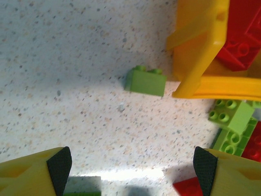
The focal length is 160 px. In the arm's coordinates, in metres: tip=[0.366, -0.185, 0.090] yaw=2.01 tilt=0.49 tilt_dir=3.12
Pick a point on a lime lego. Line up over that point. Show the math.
Lime lego: at (145, 81)
Spot straight below the gripper: (116, 127)
Gap right in the image ≈ 0.022 m
Gap up in the image ≈ 0.046 m
Image right, in the arm's axes = (cos(yaw), sin(yaw)) = (cos(2.01), sin(2.01)) = (-0.425, 0.905)
Image up, in the arm's axes = (-sin(yaw), cos(yaw)) = (-0.905, -0.425)
Move = gap right × image right + gap up × image up = 0.022 × (-0.425, 0.905) + 0.046 × (-0.905, -0.425) = (-0.051, 0.000) m
Target = tip + move = (0.366, -0.185) + (-0.051, 0.000) = (0.315, -0.185) m
Length of the move = √((-0.051)² + 0.000²) = 0.051 m
Lined up to begin with (within 0.02 m)? 0.051 ≥ 0.02, so no
